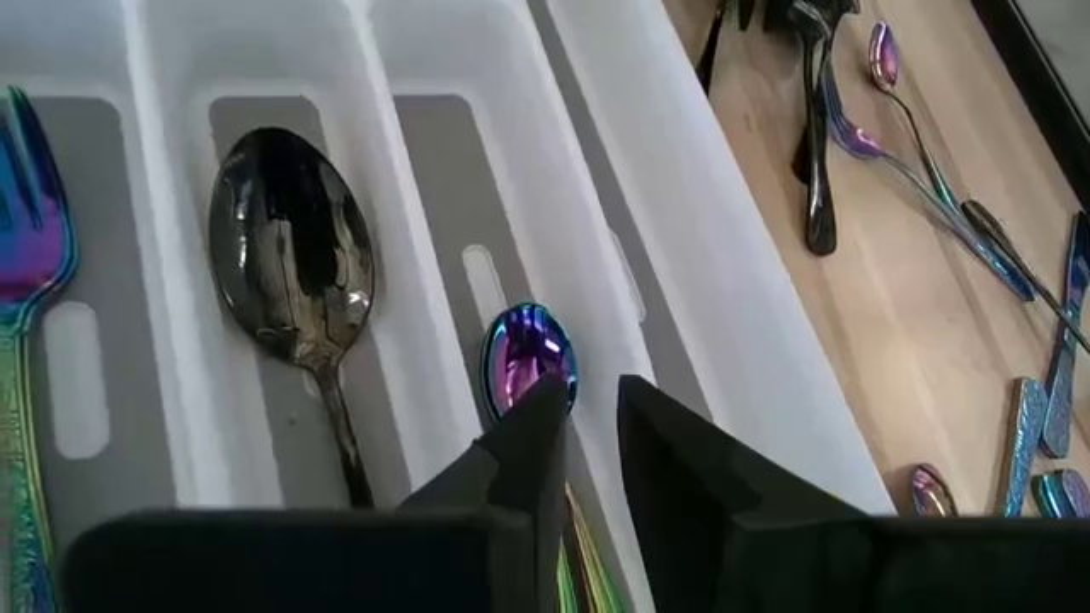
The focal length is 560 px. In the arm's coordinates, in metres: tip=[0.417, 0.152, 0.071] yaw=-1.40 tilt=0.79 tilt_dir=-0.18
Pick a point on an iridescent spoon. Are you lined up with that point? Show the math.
Iridescent spoon: at (525, 360)
Spot straight below the gripper: (496, 447)
Error right in the picture ≈ 0.003 m
Error up in the picture ≈ 0.023 m
Picture right, in the arm's axes = (cos(yaw), sin(yaw)) = (cos(-1.40), sin(-1.40)) = (0.170, -0.985)
Picture up, in the arm's axes = (-sin(yaw), cos(yaw)) = (0.985, 0.170)
Move = error right * picture right + error up * picture up = 0.003 * (0.170, -0.985) + 0.023 * (0.985, 0.170) = (0.023, 0.001) m
Target = tip + move = (0.417, 0.152) + (0.023, 0.001) = (0.440, 0.153) m
Distance to move = sqrt(0.023^2 + 0.001^2) = 0.023 m
Lined up (within 0.02 m)? 0.023 >= 0.02, so no
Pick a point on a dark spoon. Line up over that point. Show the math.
Dark spoon: at (293, 240)
Spot straight below the gripper: (496, 447)
Error right in the picture ≈ -0.066 m
Error up in the picture ≈ 0.050 m
Picture right, in the arm's axes = (cos(yaw), sin(yaw)) = (cos(-1.40), sin(-1.40)) = (0.170, -0.985)
Picture up, in the arm's axes = (-sin(yaw), cos(yaw)) = (0.985, 0.170)
Move = error right * picture right + error up * picture up = -0.066 * (0.170, -0.985) + 0.050 * (0.985, 0.170) = (0.038, 0.074) m
Target = tip + move = (0.417, 0.152) + (0.038, 0.074) = (0.455, 0.226) m
Distance to move = sqrt(0.038^2 + 0.074^2) = 0.083 m
Already lined up (within 0.02 m)? 0.083 >= 0.02, so no
